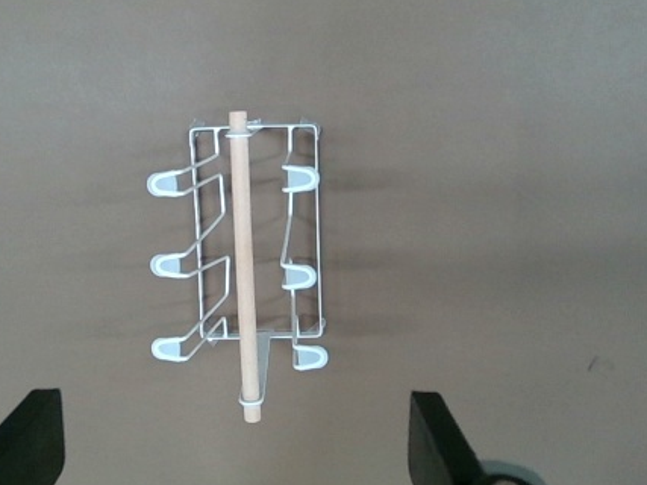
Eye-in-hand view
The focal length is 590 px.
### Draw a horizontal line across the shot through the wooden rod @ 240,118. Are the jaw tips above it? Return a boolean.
false

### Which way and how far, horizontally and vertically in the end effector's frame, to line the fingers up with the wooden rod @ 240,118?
left: 0.6 inches / up: 4.0 inches

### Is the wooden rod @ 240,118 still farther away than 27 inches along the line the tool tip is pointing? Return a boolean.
false

